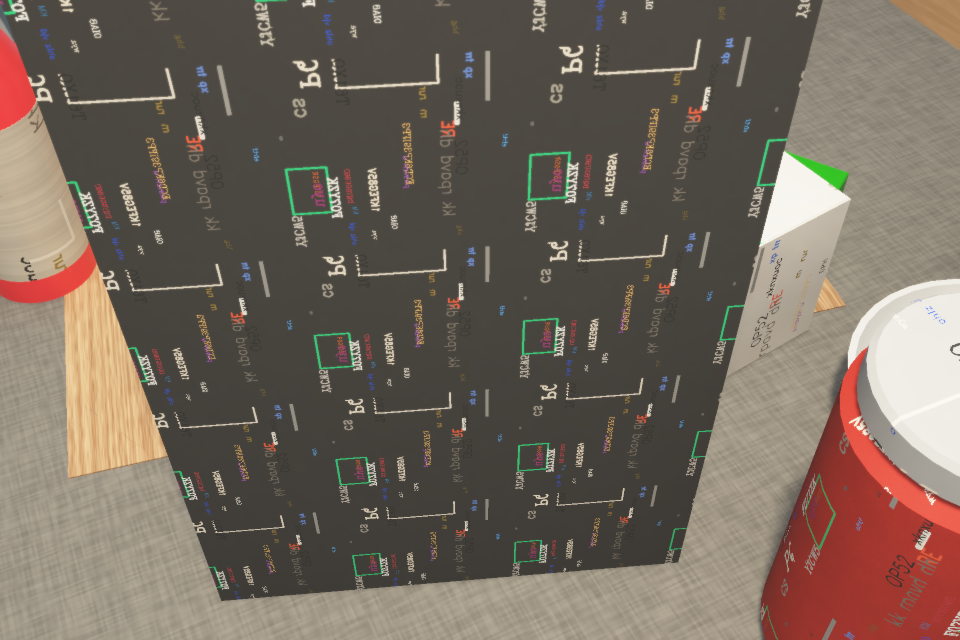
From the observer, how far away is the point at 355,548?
0.40 meters

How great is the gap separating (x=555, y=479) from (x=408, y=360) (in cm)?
8.5

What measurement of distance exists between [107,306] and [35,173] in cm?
7.6

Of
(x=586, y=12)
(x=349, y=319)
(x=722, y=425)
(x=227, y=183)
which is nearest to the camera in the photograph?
(x=586, y=12)

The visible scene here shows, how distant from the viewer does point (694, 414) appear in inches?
14.00

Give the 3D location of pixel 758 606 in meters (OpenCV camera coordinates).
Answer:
(0.109, 0.112, 0.414)

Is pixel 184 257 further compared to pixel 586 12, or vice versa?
pixel 184 257

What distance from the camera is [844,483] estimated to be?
0.31 m

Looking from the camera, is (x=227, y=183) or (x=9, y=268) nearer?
(x=227, y=183)

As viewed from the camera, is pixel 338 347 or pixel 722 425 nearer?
pixel 338 347

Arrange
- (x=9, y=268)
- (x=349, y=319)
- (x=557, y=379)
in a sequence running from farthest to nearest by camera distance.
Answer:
(x=9, y=268) → (x=557, y=379) → (x=349, y=319)

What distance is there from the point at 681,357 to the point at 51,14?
20.3cm

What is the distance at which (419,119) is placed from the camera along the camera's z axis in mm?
258

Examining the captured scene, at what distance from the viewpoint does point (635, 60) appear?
0.25 metres

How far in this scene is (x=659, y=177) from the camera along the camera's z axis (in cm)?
27.9

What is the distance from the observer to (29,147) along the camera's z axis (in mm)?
474

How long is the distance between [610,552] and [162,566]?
0.18 meters

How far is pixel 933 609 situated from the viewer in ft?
1.03

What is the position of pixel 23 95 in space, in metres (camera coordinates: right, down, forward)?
(-0.199, -0.098, 0.462)

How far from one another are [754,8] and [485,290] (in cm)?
10.6

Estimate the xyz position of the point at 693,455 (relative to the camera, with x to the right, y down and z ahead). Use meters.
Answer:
(0.075, 0.048, 0.373)

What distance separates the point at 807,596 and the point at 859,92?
15.53 inches

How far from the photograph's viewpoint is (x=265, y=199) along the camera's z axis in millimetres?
272
